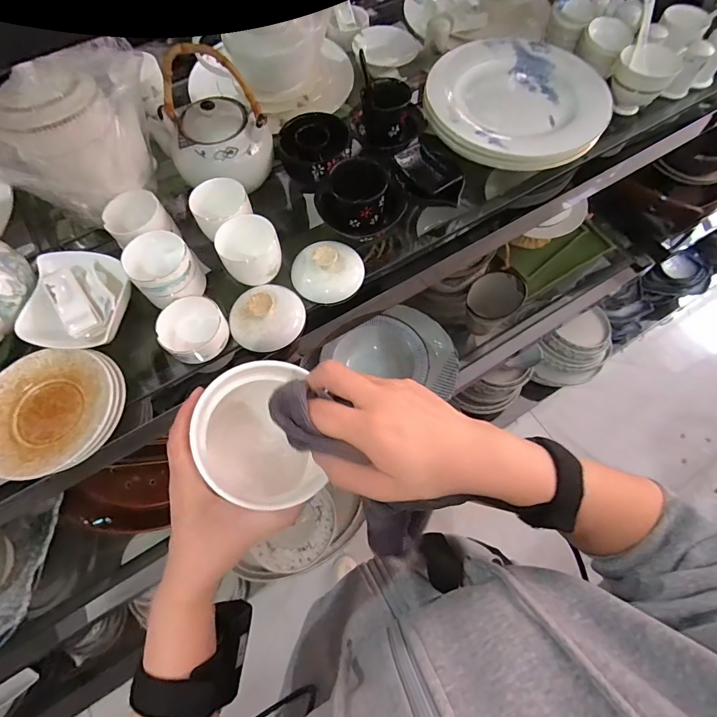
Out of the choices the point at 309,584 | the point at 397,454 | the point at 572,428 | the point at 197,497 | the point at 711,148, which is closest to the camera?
the point at 397,454

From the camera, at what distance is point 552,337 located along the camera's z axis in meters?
1.182

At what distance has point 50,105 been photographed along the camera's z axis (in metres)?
0.438

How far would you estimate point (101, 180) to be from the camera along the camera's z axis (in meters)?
0.501

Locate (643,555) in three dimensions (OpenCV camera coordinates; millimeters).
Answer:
(202, 139, 282)

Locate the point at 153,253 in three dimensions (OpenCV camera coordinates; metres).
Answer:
(-0.252, -0.129, 0.492)

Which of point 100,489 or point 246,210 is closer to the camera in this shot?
point 246,210

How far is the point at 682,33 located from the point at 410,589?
89.1 cm

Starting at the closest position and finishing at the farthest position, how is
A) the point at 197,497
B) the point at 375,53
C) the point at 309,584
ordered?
the point at 197,497
the point at 375,53
the point at 309,584

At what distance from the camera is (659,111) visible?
67.1 cm

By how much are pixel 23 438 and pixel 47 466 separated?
0.057 meters

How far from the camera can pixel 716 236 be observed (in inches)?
53.21

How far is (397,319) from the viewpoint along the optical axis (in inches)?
32.16

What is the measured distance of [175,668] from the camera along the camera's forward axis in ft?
0.899

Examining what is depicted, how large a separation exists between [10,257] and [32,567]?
0.519 m

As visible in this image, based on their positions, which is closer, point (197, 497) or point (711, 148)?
point (197, 497)

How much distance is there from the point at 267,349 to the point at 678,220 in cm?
105.7

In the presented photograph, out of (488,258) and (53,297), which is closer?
(53,297)

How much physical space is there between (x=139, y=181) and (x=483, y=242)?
545 mm

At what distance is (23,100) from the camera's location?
1.399 ft

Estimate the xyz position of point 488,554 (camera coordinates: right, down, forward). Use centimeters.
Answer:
(13.5, 20.4, 41.6)

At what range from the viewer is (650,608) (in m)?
0.250

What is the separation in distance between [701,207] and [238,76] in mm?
1049
